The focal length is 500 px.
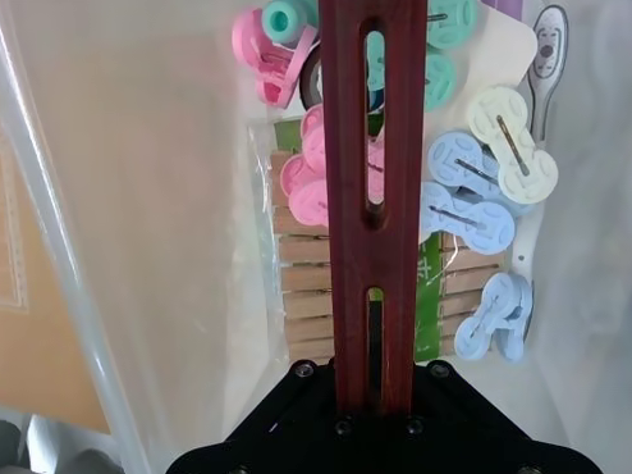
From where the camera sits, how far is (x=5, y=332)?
546mm

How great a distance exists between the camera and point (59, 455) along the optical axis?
755mm

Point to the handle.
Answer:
(369,142)

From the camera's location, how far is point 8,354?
554 mm

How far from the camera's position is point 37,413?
1.873 feet

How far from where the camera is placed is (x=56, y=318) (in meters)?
0.53

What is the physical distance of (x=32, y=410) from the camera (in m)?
0.57

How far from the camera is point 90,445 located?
29.23 inches

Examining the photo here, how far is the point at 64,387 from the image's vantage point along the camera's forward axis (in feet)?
1.81
